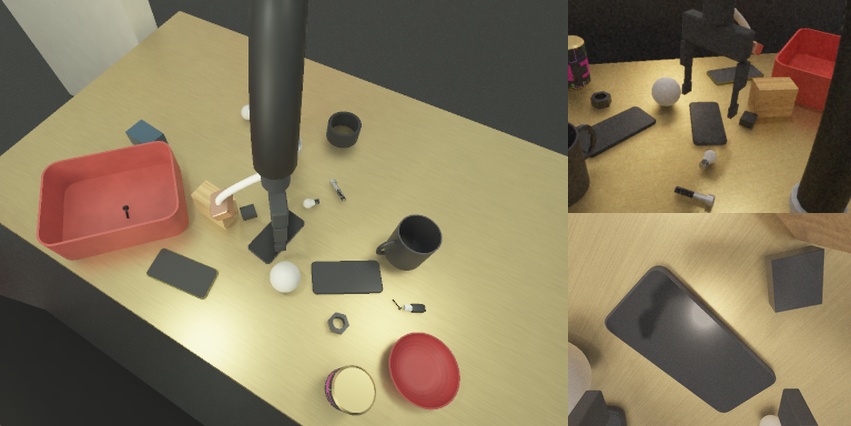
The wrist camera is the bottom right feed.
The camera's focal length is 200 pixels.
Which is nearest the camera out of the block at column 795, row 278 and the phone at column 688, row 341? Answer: The block.
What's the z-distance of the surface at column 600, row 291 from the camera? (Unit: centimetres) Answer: 14.8cm.
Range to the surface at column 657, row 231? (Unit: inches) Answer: 5.1in.
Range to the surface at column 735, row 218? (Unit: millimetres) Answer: 125mm.
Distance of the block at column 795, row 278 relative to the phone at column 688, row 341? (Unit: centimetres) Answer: 8.9cm.
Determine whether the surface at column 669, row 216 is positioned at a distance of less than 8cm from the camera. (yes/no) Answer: No.
